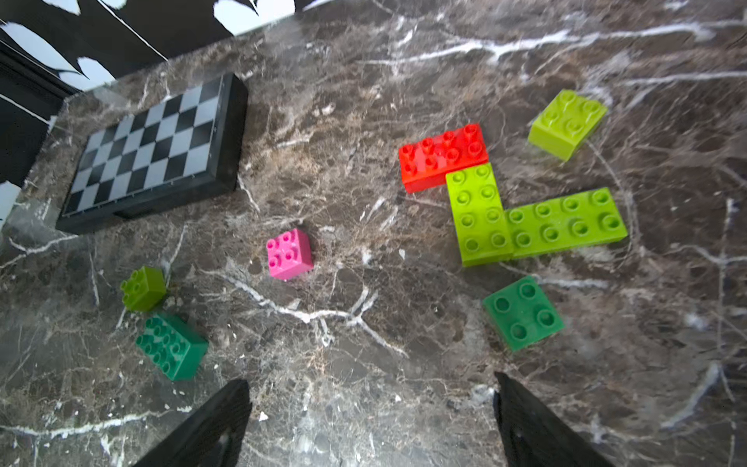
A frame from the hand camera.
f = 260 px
If a robot sorting these two by position mixed up its rule and ordered them left-to-right instead of right-to-left, which comes first, the small lime brick @ (142,288) or the dark green square brick @ (522,314)?
Answer:
the small lime brick
If someone at the camera is told to take the leftmost of the two, which do they pick, the long dark green brick @ (172,347) or the dark green square brick @ (522,314)?
Answer:
the long dark green brick
Which way, right or left in the image, would the red brick @ (442,156) be shoved if the long dark green brick @ (172,347) were pushed straight into it?
Answer:
right
Would a small move of the gripper to the camera's right take it farther from the small lime brick @ (142,288)?
Answer:
yes
